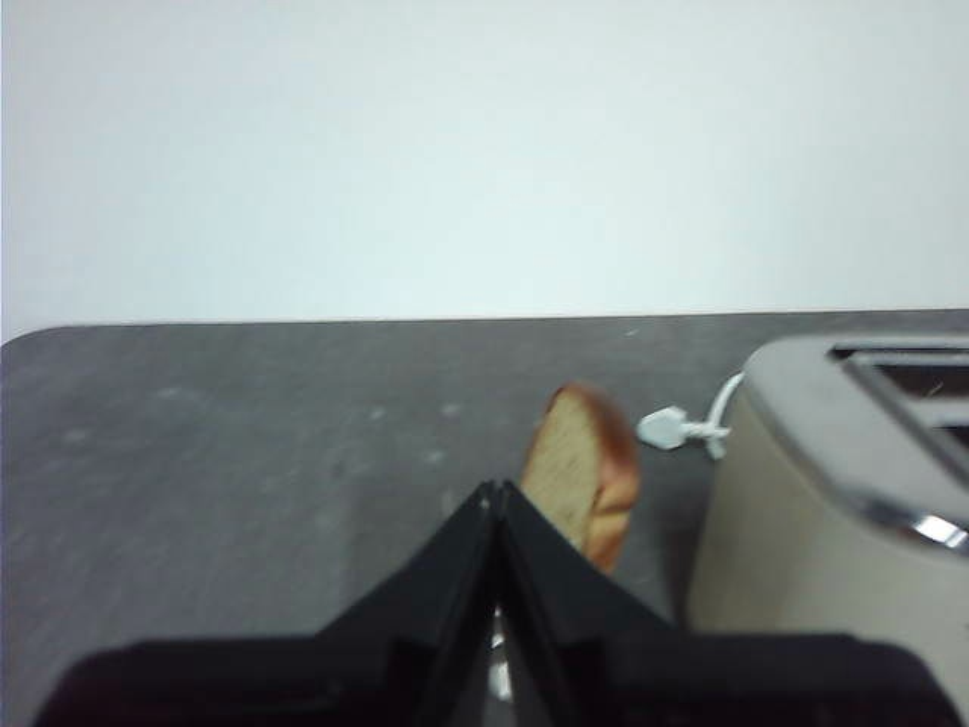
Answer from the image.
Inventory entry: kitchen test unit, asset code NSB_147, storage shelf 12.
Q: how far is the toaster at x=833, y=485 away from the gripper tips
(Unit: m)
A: 0.168
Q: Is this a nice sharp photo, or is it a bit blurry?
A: It is a bit blurry, with soft detail throughout.
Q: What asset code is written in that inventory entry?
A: Asset code NSB_147
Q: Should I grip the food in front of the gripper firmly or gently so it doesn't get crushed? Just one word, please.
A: Gently
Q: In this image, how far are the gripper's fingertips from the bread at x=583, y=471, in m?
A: 0.220
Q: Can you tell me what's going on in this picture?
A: A dark gripper points toward a slice of bread on a dark grey surface, with a toaster and a white plug to the right and a pale wall behind.
